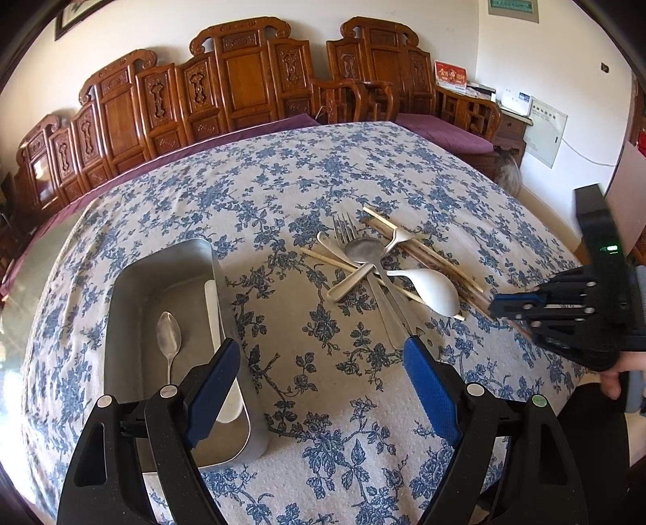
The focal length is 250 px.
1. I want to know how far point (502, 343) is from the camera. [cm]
About 19.6 centimeters.
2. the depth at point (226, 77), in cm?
Approximately 87.6 centimeters.
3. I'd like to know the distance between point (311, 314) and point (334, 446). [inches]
Roughly 4.8 inches in a straight line.
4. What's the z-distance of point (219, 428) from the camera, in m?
Roughly 0.161 meters from the viewpoint.
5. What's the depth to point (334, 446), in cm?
Around 15.3 centimeters.
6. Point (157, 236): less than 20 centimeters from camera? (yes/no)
No.
